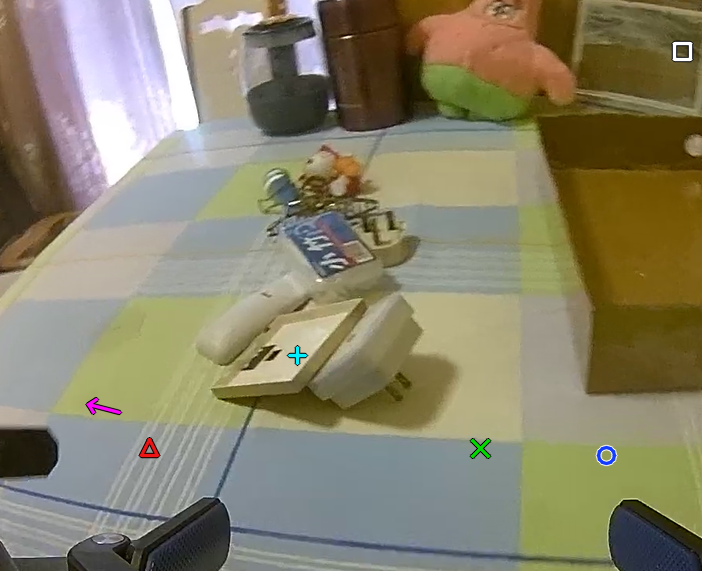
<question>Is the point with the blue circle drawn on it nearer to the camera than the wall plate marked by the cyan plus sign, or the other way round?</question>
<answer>The point with the blue circle drawn on it.</answer>
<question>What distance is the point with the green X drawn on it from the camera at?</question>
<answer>31.3 cm.</answer>
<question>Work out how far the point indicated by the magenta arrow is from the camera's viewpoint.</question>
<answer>41.2 cm.</answer>
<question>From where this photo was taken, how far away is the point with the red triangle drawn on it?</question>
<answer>36.4 cm.</answer>
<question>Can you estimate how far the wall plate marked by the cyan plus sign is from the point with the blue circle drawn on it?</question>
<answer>19.9 cm.</answer>
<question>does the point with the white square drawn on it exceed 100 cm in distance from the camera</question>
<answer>No.</answer>
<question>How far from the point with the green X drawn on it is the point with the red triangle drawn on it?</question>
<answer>21.5 cm.</answer>
